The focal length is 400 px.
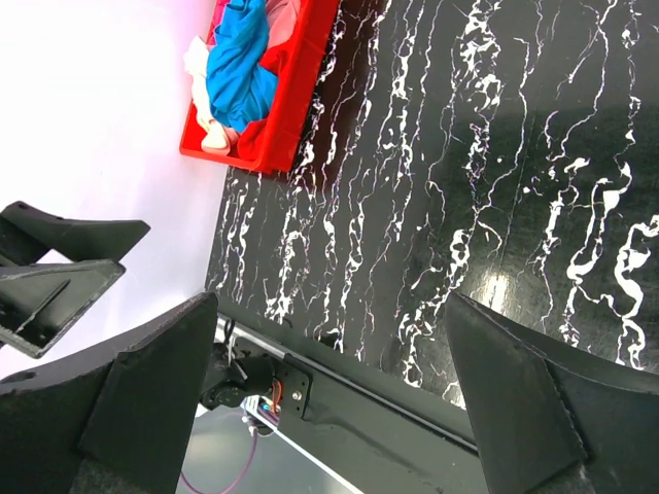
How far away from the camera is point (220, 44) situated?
24.50 inches

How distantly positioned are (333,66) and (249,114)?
0.163 meters

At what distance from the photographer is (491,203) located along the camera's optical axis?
0.465 meters

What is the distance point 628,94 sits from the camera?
1.273 feet

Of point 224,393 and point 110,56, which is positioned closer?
point 224,393

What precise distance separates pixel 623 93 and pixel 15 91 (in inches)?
32.05

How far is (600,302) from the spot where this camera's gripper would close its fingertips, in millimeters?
350

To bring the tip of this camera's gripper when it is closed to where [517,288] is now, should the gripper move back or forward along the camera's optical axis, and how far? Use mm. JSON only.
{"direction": "forward", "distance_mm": 286}

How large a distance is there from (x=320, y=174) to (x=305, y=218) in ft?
0.251

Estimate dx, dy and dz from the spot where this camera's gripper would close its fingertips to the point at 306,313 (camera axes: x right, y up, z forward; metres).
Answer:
(-0.042, -0.079, 0.493)

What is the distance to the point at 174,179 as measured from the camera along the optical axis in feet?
2.704

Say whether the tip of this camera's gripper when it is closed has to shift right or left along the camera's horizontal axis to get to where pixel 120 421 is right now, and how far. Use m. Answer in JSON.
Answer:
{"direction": "left", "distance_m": 0.043}

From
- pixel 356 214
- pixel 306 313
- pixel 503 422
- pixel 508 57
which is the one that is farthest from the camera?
pixel 306 313

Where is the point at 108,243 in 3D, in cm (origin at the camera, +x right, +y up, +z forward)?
(-21.3, 0.8, 37.9)

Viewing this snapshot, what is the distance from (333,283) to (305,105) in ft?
0.996

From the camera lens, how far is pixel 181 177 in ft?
2.735

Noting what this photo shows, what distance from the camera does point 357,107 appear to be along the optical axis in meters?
0.618

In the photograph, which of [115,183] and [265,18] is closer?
[265,18]

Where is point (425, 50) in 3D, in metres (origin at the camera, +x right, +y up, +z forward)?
(0.126, 0.274, 0.548)

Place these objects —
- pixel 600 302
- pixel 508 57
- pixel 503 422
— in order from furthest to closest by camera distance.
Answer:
1. pixel 508 57
2. pixel 600 302
3. pixel 503 422

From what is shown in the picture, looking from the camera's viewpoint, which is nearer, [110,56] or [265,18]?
[265,18]

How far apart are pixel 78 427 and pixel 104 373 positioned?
0.037 feet

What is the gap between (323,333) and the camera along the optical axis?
614mm

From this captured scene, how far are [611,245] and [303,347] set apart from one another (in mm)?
436

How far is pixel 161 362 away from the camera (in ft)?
0.336

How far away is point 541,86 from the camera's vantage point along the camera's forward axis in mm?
442

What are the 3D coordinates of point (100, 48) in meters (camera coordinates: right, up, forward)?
(-0.400, 0.348, 0.684)
